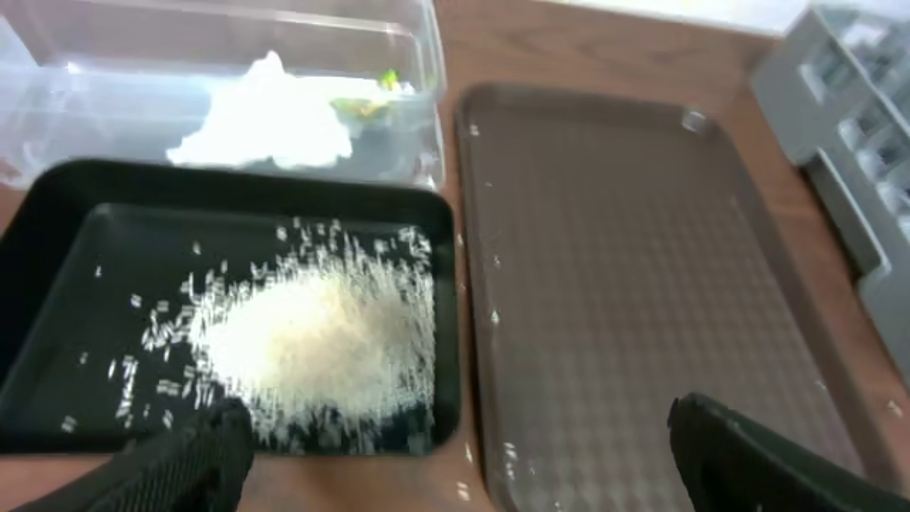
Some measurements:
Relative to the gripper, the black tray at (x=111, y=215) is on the left.
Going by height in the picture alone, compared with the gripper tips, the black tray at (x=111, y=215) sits higher.
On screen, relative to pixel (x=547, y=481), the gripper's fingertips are higher.
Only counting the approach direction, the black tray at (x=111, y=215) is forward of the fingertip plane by 23.4 centimeters.
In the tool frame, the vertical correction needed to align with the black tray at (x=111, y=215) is 4.5 centimeters down.
